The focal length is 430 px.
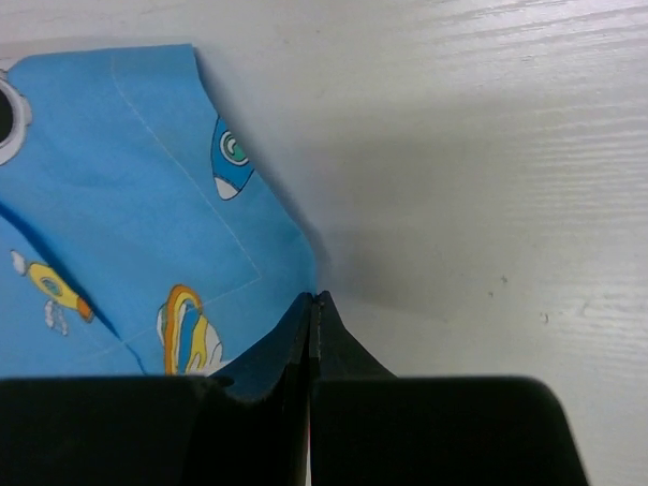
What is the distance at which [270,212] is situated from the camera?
0.514 feet

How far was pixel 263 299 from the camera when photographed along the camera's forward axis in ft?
0.56

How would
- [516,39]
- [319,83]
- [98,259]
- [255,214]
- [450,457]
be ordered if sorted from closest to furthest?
[450,457] → [516,39] → [319,83] → [255,214] → [98,259]

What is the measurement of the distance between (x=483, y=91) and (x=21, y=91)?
168 millimetres

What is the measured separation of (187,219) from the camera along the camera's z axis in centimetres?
16.8

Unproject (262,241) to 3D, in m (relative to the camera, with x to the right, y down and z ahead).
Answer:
(-0.024, 0.000, 0.163)

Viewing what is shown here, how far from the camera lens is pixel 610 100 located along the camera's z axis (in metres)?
0.11

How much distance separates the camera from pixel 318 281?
0.527ft

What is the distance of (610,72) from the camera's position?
11.2 centimetres

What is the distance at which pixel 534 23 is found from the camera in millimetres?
114

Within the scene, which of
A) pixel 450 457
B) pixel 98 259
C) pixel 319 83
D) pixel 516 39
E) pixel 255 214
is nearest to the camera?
pixel 450 457

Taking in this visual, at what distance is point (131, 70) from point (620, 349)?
0.627 ft

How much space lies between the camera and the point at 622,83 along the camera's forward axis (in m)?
0.11

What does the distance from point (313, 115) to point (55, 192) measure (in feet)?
0.39

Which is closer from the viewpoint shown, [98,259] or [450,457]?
[450,457]

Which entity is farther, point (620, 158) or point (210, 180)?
point (210, 180)

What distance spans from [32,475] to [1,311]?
0.24m

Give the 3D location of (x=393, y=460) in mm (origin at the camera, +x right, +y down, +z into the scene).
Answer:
(5, 15, 29)

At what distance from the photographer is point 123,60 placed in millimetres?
152

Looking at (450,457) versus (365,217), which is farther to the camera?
(365,217)

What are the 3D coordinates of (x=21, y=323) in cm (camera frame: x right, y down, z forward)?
(-15.8, 4.2, 22.1)

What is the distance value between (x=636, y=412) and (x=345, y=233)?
11.5 cm

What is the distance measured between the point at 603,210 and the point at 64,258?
0.22 metres
